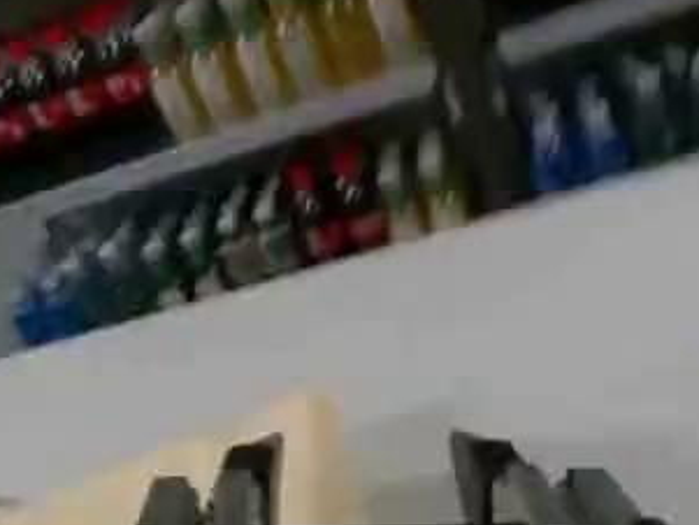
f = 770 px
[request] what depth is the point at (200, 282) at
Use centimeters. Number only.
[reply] 135.6
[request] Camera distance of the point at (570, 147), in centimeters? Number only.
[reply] 121.3
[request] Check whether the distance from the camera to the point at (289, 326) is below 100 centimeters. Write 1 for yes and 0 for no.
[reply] 1
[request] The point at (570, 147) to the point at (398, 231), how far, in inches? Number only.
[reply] 11.9
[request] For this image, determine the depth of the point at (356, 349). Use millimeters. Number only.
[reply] 389
